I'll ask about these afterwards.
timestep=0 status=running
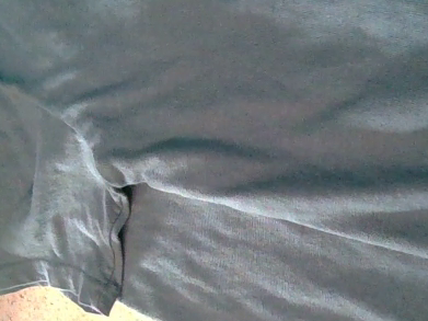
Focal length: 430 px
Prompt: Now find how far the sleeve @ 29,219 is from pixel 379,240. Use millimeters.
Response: 269

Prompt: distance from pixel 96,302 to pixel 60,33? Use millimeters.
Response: 187

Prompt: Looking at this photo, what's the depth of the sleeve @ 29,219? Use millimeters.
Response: 342

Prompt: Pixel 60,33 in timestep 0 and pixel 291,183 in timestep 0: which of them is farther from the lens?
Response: pixel 60,33 in timestep 0

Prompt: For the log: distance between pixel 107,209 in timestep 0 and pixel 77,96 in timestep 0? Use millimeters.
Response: 76

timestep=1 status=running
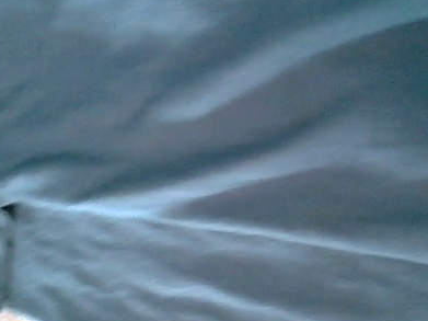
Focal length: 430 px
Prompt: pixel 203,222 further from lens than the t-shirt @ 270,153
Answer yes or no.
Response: Yes

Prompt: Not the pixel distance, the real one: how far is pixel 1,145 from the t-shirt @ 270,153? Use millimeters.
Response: 186

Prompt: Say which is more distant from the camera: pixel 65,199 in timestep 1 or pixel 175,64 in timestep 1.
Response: pixel 65,199 in timestep 1

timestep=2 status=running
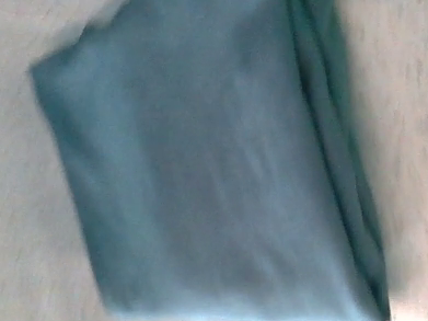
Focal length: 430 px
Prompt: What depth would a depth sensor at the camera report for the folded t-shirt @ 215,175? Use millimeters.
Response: 241

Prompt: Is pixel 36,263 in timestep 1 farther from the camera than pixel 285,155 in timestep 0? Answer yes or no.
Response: Yes

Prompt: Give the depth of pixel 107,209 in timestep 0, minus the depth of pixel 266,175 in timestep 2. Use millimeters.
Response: 69

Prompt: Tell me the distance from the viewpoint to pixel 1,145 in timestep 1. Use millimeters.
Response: 277

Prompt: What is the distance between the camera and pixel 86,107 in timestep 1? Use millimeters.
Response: 228

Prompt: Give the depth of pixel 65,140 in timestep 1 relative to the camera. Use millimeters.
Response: 243

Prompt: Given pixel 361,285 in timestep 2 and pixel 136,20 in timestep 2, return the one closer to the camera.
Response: pixel 361,285 in timestep 2

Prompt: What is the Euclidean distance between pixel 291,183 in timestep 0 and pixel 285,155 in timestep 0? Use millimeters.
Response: 13

